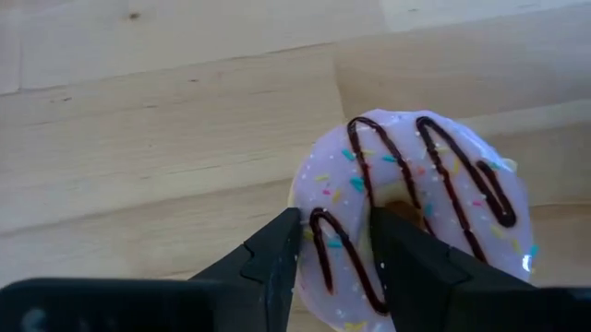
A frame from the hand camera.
The camera is separated from pixel column 544, row 41 by 6 inches.
The camera is separated from pixel column 108, row 170 by 5 inches.
The camera is separated from pixel column 41, row 77 by 6 inches.
The camera is separated from pixel column 72, row 81 by 6 inches.
The camera is separated from pixel column 518, row 269 by 4 inches.
